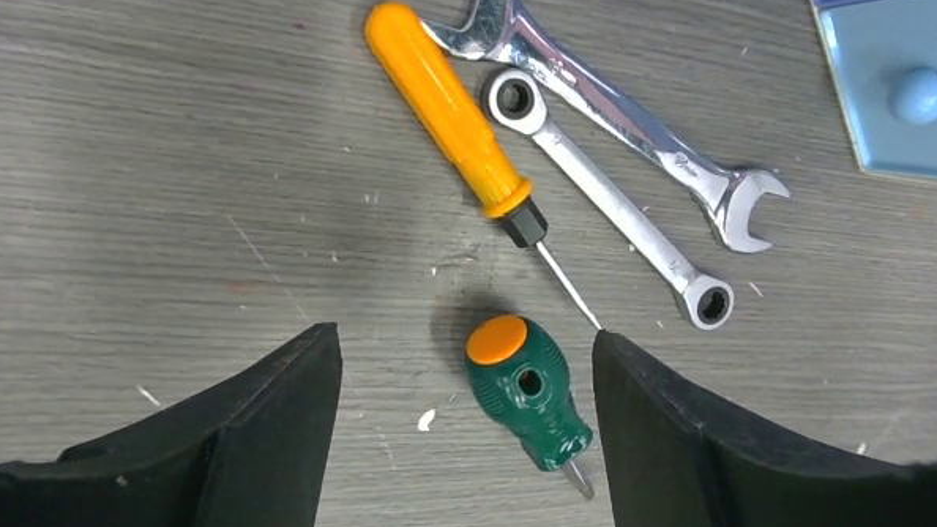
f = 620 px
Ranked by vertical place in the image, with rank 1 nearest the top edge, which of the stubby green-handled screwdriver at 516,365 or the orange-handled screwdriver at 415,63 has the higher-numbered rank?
the stubby green-handled screwdriver
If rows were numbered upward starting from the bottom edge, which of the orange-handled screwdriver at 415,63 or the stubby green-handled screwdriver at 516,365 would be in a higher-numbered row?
the orange-handled screwdriver
